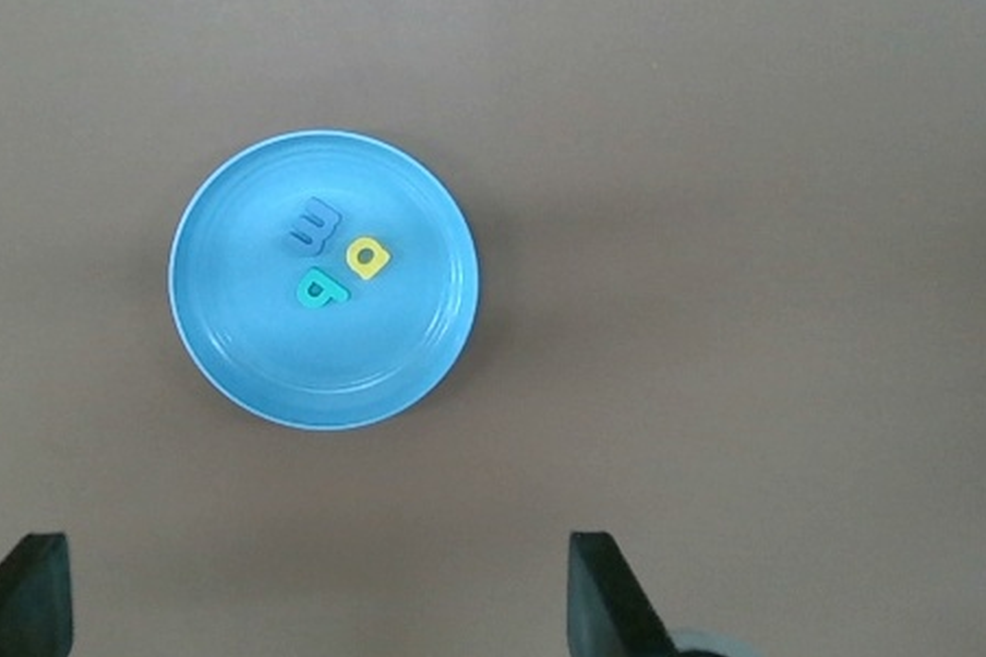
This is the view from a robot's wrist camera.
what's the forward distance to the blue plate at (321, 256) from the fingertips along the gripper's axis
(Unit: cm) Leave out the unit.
39.4
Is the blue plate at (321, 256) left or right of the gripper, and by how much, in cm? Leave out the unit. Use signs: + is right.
-2.6
